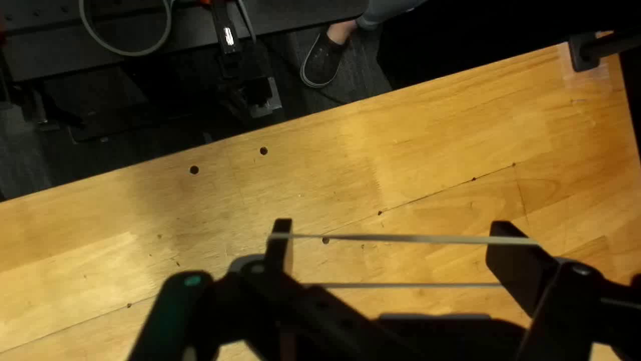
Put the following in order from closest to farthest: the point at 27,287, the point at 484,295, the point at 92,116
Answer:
1. the point at 27,287
2. the point at 484,295
3. the point at 92,116

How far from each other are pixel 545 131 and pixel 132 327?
0.58 m

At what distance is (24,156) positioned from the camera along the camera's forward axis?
3.541ft

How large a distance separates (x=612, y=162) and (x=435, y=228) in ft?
0.99

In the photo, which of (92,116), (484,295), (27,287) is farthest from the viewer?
(92,116)

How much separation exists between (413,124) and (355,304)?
0.24 m

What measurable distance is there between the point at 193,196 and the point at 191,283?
31.6 cm

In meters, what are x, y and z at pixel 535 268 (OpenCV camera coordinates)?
(0.074, 0.030, 0.127)

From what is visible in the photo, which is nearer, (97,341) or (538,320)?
(538,320)

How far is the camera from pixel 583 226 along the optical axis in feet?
1.76

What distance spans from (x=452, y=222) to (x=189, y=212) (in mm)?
327

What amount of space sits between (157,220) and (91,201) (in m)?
0.07

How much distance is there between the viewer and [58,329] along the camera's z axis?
0.38m

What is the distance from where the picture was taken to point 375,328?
0.271 ft

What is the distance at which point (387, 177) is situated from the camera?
1.503ft

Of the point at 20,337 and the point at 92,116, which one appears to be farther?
the point at 92,116

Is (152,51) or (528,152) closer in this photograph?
(152,51)

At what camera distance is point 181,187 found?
40.0 cm

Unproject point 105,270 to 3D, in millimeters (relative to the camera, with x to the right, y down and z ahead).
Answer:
(-227, 92, 385)

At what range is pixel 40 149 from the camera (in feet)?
3.57

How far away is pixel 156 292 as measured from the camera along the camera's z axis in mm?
398

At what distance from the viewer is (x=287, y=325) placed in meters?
0.09

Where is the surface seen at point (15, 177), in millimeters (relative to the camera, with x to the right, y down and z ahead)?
(-899, -15, 1077)
